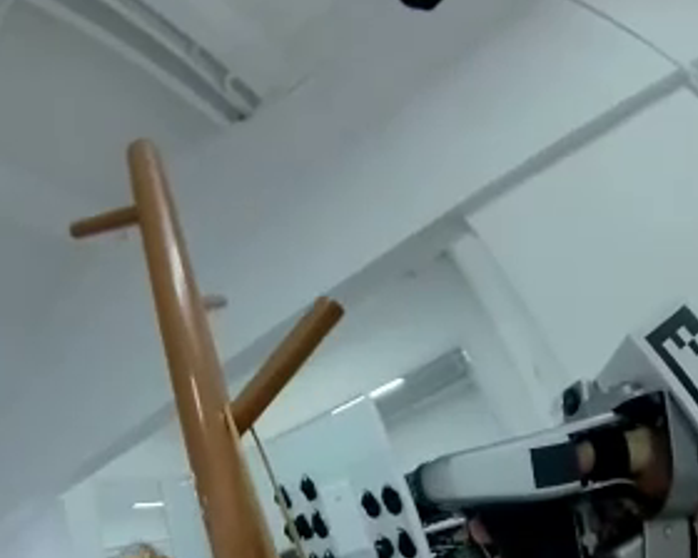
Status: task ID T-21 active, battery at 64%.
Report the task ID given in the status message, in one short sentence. The task ID is T-21.
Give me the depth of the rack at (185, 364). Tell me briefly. The scene depth at the rack at (185, 364) is 0.7 ft.
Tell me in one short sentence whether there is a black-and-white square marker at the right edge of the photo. Yes, a black-and-white marker is partly visible at the right edge.
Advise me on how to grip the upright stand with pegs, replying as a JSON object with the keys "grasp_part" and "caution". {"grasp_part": "the main upright pole, between the pegs", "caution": "keep the gripper clear of the protruding pegs and avoid tipping the stand"}
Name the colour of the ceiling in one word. White
